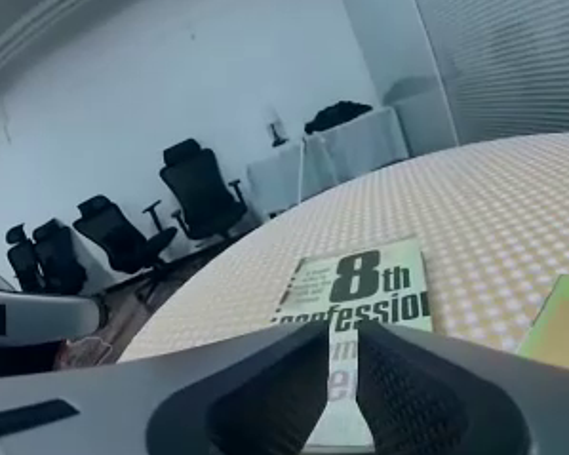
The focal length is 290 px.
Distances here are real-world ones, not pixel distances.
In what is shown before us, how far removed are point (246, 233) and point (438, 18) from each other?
237.5 cm

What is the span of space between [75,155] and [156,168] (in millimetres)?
957

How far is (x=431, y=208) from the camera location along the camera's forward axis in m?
0.445

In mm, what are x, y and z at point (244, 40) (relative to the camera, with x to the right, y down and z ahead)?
(-411, -1641, 2276)

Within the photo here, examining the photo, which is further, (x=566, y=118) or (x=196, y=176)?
(x=196, y=176)

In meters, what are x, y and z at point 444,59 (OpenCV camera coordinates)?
(0.732, -0.776, 1.068)

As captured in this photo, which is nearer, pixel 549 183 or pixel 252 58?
pixel 549 183

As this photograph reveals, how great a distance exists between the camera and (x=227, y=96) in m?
2.462

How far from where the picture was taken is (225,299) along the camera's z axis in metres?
0.484

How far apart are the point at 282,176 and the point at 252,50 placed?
123.8cm

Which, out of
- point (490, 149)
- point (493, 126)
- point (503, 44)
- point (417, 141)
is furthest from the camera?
point (417, 141)

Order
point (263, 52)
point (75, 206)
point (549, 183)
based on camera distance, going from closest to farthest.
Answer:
point (549, 183)
point (263, 52)
point (75, 206)

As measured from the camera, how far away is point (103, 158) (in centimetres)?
270.1

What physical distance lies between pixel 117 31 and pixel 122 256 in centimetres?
210.6

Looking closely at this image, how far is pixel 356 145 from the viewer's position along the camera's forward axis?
6.643 feet

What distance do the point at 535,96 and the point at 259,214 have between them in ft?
7.813

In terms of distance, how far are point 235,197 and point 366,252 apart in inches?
96.78

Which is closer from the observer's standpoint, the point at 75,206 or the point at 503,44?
the point at 503,44

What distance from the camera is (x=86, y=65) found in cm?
239.1

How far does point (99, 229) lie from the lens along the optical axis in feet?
8.140

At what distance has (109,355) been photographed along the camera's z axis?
2.073 metres

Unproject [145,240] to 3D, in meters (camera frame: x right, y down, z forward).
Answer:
(-1.390, 0.155, 2.858)

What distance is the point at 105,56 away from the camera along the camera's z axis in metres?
2.360
